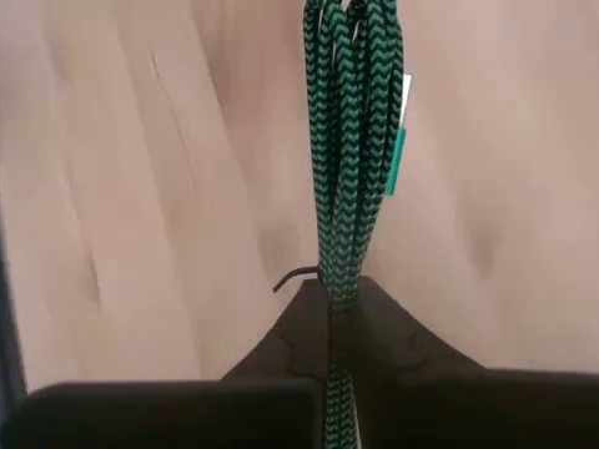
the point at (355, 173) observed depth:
4 in
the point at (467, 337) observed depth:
7 in
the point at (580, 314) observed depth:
6 in
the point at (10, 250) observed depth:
9 in
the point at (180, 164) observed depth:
8 in
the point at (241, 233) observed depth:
8 in
